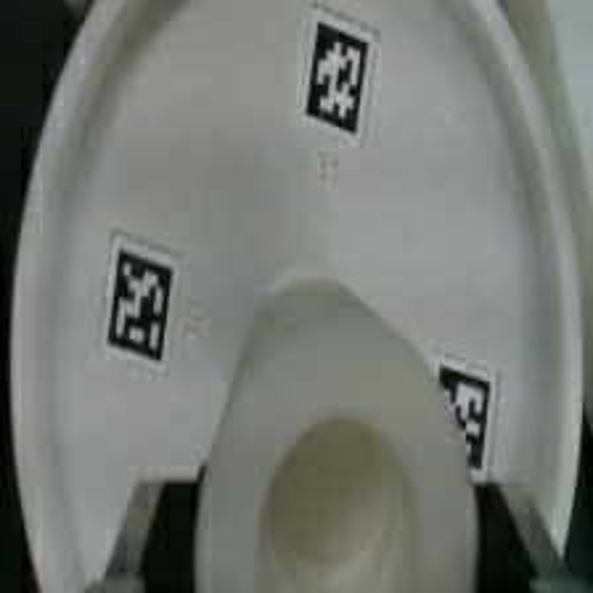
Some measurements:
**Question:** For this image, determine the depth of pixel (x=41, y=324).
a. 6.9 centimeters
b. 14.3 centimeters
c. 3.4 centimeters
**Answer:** b

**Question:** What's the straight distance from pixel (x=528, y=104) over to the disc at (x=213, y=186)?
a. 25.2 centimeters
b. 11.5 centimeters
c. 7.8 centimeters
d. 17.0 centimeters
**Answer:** b

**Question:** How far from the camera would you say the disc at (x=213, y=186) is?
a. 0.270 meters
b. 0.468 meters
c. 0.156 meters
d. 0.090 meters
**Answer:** c

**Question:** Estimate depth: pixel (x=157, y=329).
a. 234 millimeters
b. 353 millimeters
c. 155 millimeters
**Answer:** c

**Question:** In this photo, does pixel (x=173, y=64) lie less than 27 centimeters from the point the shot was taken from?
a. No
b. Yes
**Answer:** b

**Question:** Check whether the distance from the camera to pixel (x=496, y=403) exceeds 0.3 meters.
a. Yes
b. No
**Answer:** b

